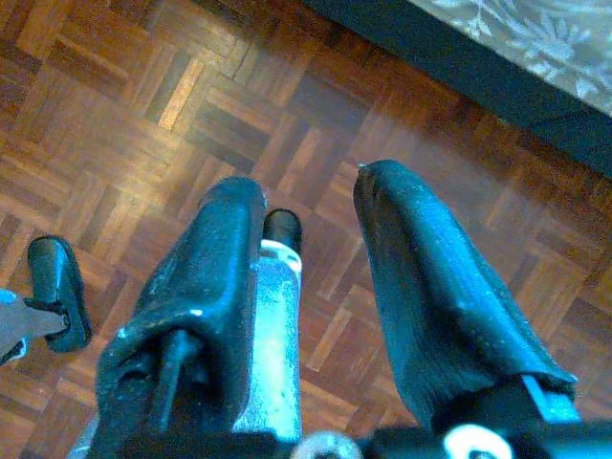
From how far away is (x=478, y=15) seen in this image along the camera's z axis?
42.9 centimetres

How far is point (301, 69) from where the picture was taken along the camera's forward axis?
65.5cm

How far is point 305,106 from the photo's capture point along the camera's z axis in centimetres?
66.3

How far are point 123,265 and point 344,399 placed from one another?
476mm

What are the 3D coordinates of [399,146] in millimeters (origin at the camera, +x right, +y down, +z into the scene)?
(170, -139, 674)

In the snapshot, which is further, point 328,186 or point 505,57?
point 328,186

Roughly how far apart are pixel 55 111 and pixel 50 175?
10.9cm

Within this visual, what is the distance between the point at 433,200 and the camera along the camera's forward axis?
0.236 feet

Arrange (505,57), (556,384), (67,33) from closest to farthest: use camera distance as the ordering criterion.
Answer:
(556,384)
(505,57)
(67,33)

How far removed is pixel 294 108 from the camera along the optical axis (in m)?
0.663

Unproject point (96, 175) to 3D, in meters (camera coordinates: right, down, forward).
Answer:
(-0.355, -0.087, 0.662)

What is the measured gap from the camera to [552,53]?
43.9 cm

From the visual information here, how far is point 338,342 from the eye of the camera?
71.5cm

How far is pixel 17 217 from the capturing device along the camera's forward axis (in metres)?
0.666

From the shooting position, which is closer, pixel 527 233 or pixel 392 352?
pixel 392 352

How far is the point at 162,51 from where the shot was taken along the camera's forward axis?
645mm

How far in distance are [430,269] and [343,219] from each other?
63.1cm

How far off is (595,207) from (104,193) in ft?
2.876

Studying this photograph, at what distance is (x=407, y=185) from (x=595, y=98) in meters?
0.528

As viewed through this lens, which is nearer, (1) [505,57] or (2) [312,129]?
(1) [505,57]

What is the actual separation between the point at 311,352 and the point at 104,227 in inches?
17.00

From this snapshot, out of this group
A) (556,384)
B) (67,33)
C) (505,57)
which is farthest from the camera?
(67,33)

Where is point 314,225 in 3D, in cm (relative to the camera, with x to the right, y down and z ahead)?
(2.1, -0.1, 68.9)
